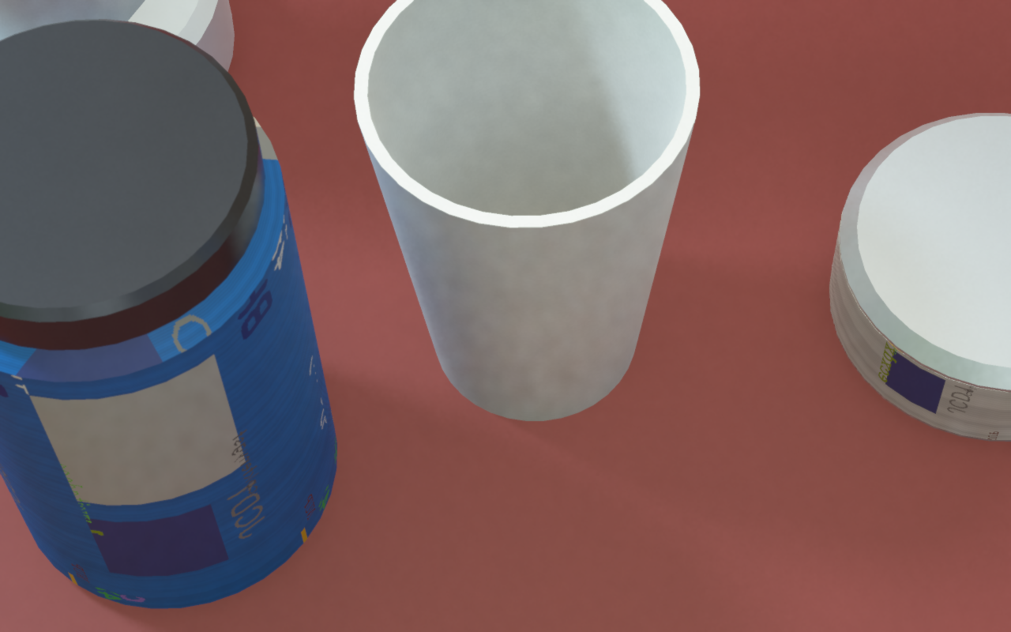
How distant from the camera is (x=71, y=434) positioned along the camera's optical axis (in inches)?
17.74

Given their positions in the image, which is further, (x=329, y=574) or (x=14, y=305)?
(x=329, y=574)

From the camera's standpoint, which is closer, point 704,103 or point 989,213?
point 989,213

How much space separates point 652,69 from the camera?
503 millimetres

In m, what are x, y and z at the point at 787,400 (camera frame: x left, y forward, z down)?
(-0.074, 0.560, 0.022)

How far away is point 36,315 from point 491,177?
0.554 ft

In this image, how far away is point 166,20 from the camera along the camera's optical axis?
23.16 inches

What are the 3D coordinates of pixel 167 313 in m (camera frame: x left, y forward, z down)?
(0.068, 0.426, -0.001)

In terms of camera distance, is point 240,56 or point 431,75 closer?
point 431,75

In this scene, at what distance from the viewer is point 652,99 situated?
510 mm

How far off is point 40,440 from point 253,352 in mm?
49

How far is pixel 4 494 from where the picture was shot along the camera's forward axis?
21.77 inches

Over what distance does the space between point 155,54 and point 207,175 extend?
0.03 m

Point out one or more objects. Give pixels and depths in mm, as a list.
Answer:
- cup [529,150]: 551 mm

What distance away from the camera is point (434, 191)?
543 mm

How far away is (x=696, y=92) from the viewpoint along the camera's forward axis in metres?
0.48

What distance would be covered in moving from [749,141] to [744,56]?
31 mm

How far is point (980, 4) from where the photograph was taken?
0.63 metres
